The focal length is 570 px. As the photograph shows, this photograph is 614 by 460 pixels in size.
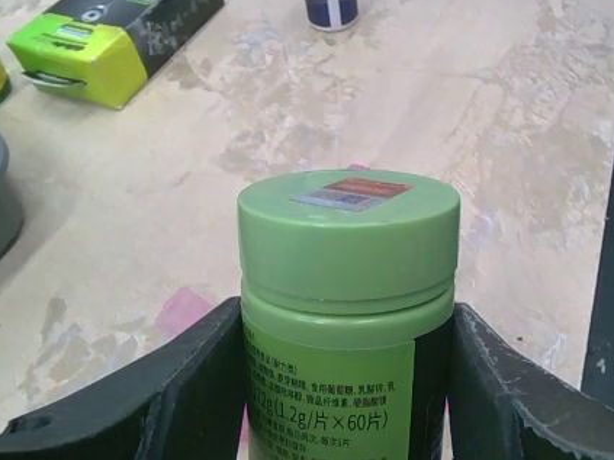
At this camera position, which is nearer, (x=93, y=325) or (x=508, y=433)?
(x=508, y=433)

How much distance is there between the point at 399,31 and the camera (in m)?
0.54

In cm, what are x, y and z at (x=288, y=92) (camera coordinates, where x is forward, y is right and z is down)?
(50.5, -1.6, -12.2)

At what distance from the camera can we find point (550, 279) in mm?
349

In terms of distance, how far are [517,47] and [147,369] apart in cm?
49.6

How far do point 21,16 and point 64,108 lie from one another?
19.3cm

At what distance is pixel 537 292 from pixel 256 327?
27.5cm

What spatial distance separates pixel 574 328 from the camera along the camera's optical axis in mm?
326

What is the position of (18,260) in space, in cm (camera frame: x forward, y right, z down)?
(42.9, -20.4, 2.2)

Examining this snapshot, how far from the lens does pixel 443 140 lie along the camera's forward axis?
44.0 centimetres

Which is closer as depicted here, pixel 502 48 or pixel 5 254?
pixel 5 254

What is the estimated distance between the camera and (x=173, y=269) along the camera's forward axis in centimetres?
40.2

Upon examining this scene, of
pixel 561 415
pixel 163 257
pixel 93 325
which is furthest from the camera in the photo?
pixel 163 257

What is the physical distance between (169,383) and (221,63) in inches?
19.29

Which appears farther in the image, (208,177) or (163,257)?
(208,177)

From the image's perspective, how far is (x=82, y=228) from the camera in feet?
1.44

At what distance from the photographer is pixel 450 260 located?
0.12m

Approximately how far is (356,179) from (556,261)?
10.59 inches

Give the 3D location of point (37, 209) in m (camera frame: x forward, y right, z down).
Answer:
(0.459, -0.204, -0.016)

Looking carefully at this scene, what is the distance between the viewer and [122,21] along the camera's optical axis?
1.686 feet

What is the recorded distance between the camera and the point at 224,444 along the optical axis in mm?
122

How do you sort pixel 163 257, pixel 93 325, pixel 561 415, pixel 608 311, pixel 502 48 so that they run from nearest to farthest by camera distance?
pixel 561 415
pixel 608 311
pixel 93 325
pixel 163 257
pixel 502 48

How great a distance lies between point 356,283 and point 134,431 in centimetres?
4.5
